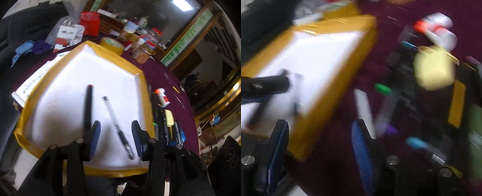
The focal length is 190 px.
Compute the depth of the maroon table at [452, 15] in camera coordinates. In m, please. Around 0.346 m.
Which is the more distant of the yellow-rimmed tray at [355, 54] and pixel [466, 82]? The yellow-rimmed tray at [355, 54].
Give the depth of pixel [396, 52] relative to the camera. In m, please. Around 0.299 m.
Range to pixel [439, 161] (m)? Around 0.151 m.
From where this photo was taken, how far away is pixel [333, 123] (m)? Around 0.229 m.
